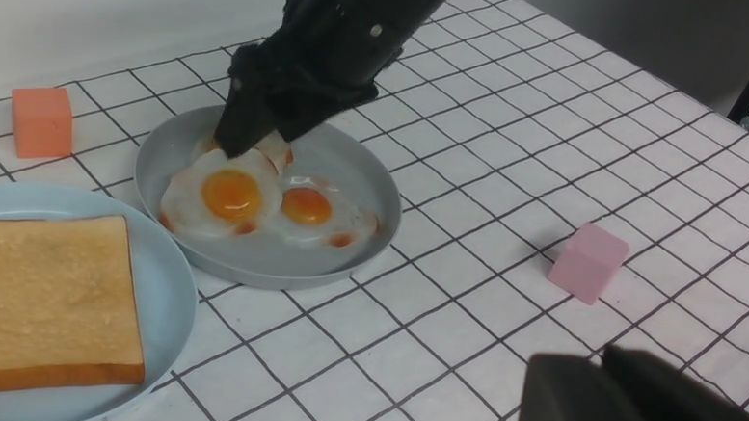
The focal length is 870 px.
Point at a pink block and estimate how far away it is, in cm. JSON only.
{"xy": [596, 249], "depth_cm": 61.7}
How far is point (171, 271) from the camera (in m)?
0.549
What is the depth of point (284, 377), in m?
0.510
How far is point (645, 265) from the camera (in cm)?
66.7
